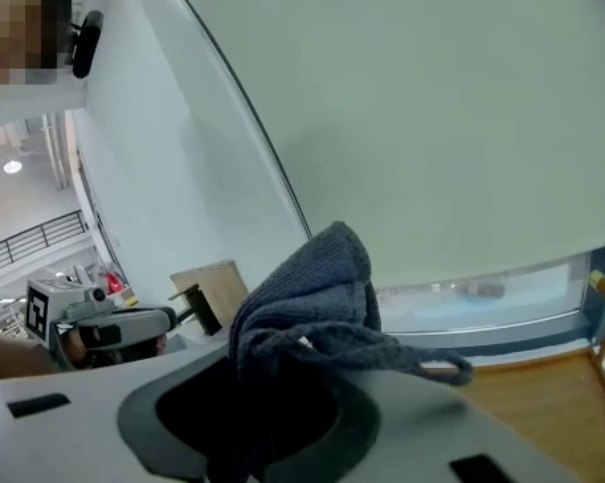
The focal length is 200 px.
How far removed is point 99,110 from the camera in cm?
83.4

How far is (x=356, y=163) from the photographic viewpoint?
1.644 feet

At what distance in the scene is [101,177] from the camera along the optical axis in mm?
1109

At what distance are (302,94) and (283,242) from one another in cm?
42.5

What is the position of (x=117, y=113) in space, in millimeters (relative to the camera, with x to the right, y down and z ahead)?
(-1042, -791, 747)

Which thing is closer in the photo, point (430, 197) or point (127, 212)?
point (430, 197)

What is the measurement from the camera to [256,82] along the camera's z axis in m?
0.535

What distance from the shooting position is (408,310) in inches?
34.02

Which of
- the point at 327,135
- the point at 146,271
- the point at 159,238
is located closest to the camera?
the point at 327,135

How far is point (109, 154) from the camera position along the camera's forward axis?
3.014ft

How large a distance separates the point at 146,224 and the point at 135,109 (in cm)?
63.5

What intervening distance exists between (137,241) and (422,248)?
1.534 meters

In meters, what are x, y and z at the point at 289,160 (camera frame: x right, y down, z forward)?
(-0.034, -0.245, 0.588)

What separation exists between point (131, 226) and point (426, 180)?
61.31 inches

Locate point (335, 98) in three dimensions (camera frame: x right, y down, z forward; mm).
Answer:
(98, -362, 462)

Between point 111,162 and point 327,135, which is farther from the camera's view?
point 111,162

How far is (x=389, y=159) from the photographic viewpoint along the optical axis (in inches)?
18.03

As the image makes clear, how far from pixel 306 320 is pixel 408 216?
48.1 centimetres

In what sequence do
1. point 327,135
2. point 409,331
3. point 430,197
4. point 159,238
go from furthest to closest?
point 159,238
point 409,331
point 327,135
point 430,197

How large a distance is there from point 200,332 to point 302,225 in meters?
0.514

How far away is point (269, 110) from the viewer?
55.5 centimetres

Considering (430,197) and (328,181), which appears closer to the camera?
(430,197)

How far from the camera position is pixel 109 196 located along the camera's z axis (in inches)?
44.23
